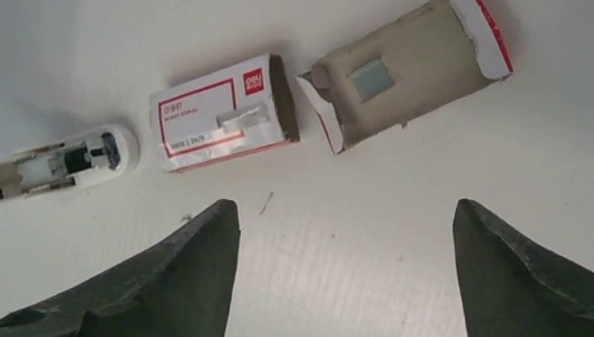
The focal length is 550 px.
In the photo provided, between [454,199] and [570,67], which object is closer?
[570,67]

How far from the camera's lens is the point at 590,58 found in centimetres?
18.1

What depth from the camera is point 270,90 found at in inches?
8.93

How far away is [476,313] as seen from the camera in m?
0.118

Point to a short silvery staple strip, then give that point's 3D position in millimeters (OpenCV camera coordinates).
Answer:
(367,80), at (29, -36, 218)

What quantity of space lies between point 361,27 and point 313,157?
0.060m

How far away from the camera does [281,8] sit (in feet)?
0.774

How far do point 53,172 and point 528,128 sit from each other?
229mm

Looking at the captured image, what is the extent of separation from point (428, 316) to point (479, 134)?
0.257ft

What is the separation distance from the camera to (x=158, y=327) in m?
0.088

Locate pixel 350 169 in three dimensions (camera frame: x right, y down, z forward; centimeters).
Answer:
(2.3, 0.0, 23.1)

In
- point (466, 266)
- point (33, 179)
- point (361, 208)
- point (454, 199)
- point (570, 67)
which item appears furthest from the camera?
point (33, 179)

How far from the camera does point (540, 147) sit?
0.193m

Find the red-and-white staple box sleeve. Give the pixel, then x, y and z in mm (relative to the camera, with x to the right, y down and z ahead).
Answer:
(222, 117), at (-32, -22, 239)

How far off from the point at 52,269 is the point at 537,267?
0.994ft

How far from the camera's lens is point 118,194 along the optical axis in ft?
0.979

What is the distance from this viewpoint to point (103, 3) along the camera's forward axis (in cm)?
28.5

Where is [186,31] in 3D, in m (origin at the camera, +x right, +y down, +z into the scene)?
(-0.051, -0.065, 0.262)

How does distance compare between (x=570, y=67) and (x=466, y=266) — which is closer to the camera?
(x=466, y=266)
